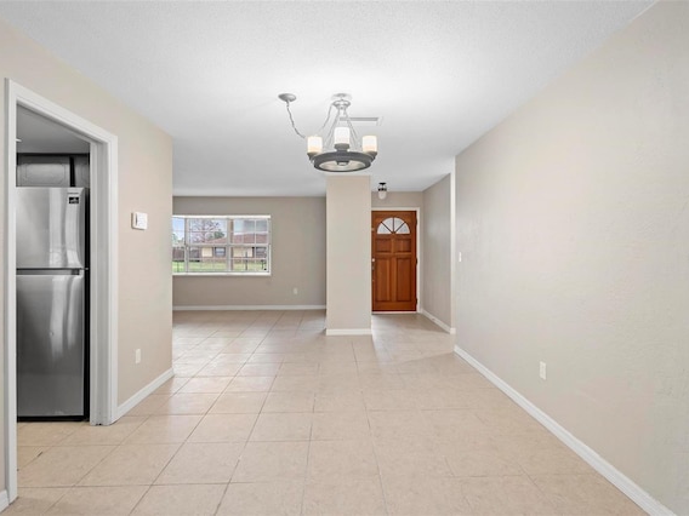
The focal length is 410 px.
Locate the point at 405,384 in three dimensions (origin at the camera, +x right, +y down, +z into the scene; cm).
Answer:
(57, 119, 383)

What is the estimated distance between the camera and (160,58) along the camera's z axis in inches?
95.6

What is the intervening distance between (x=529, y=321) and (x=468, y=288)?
144 centimetres

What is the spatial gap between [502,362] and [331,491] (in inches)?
84.6

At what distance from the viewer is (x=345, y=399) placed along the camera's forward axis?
3.47 meters

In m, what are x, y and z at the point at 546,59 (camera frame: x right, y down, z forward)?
(1.22, -1.19, 2.46)

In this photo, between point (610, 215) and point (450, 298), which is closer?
point (610, 215)

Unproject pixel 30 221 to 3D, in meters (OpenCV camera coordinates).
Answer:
(-2.35, -0.28, 3.05)

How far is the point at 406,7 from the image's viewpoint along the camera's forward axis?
1.94 meters

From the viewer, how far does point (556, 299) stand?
2782mm

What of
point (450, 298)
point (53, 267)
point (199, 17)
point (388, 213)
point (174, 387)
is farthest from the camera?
point (388, 213)

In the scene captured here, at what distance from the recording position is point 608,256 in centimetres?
225

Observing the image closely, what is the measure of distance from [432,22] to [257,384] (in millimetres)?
3262

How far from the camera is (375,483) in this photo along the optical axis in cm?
220

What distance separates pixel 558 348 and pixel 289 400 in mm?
2122

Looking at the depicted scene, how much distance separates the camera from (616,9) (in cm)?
196

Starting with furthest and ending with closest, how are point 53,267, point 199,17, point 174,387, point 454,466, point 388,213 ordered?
point 388,213
point 174,387
point 53,267
point 454,466
point 199,17

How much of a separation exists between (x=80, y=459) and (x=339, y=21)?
2.92m

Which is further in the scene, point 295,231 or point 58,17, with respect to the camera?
point 295,231

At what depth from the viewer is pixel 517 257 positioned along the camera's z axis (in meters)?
3.39

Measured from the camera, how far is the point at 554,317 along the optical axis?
2797mm

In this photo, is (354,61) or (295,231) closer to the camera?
(354,61)

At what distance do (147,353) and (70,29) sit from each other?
250 centimetres
